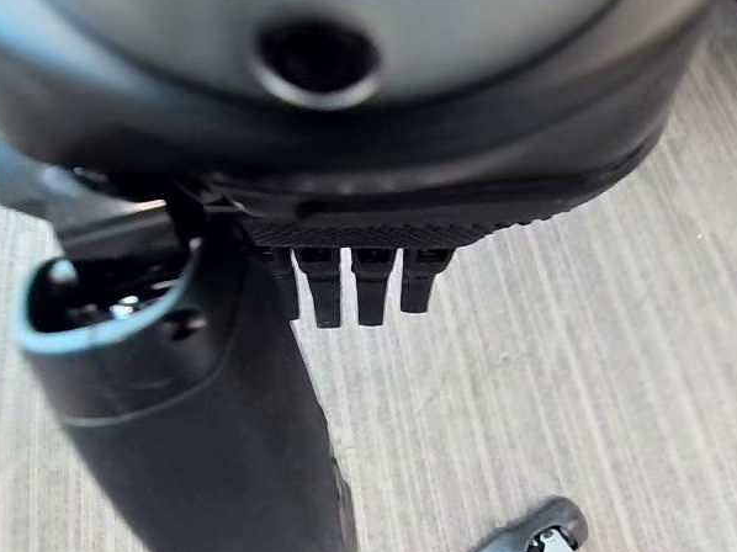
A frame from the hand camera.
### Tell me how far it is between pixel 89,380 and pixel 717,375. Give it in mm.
715

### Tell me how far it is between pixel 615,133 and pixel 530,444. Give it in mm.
568

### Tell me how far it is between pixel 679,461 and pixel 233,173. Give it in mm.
697

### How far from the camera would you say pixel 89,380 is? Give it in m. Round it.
0.05

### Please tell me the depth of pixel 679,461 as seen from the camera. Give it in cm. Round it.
51

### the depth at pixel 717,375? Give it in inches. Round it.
20

